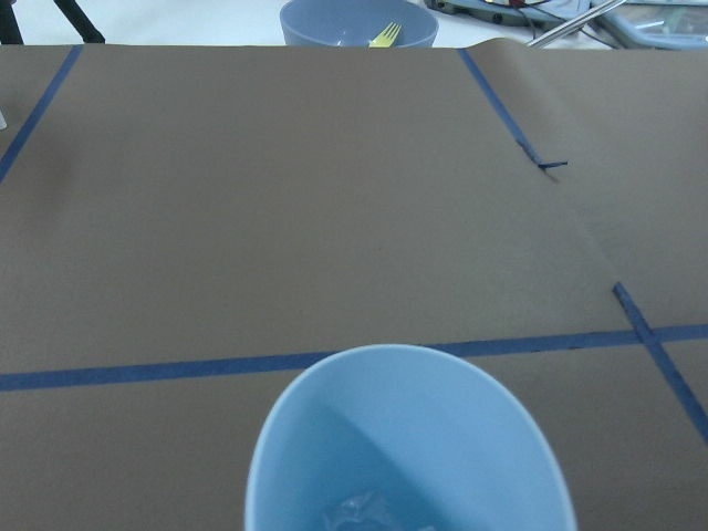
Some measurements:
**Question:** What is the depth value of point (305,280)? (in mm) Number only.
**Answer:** 310

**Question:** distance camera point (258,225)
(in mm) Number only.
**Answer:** 343

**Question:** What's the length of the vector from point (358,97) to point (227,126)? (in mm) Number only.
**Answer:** 127

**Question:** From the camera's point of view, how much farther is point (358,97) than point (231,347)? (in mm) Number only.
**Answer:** 205

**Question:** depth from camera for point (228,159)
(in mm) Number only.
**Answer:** 394

